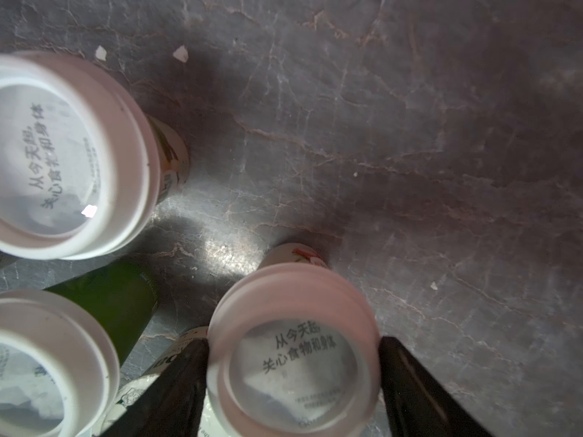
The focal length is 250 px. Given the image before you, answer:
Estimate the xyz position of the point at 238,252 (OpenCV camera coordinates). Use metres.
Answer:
(-0.037, 0.022, 0.172)

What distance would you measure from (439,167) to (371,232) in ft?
0.190

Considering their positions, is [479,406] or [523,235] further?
[479,406]

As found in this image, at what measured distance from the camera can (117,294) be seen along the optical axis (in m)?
0.140

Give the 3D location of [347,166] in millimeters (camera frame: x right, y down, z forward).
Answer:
(37, -32, 159)

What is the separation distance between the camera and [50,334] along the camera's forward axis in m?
0.101

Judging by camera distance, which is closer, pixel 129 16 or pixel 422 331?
pixel 129 16

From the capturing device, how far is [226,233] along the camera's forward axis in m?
0.169

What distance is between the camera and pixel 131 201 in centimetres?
9.0

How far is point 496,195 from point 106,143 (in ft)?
0.703

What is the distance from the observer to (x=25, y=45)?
5.71 inches

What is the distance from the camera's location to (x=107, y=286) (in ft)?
0.459

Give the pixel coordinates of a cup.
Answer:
[296,374]

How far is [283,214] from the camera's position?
166 millimetres

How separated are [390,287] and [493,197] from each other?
8.8 centimetres

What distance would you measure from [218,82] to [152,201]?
0.287 ft

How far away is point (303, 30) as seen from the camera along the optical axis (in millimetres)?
143

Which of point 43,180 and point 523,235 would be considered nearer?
point 43,180
